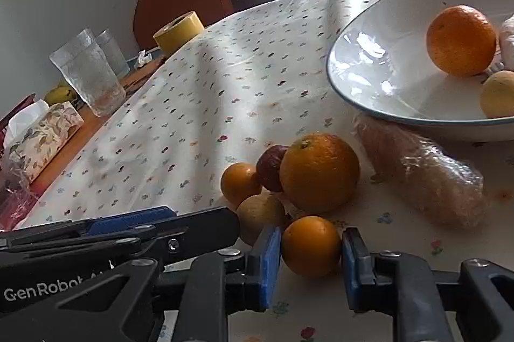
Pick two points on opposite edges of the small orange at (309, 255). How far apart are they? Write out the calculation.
Real size ≈ 2.1 cm
Edge pixels: (308, 278), (313, 216)
Apparent size = √((313 - 308)² + (278 - 216)²) = 62 px
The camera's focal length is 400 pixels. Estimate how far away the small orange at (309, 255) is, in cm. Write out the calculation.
Distance = focal length · real size / apparent size = 400 · 2.1 / 62 = 13.5 cm
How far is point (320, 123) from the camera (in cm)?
25.5
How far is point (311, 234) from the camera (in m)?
0.125
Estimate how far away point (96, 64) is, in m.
0.508
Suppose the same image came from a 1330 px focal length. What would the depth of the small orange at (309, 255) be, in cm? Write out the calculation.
Distance = focal length · real size / apparent size = 1330 · 2.1 / 62 = 45.0 cm
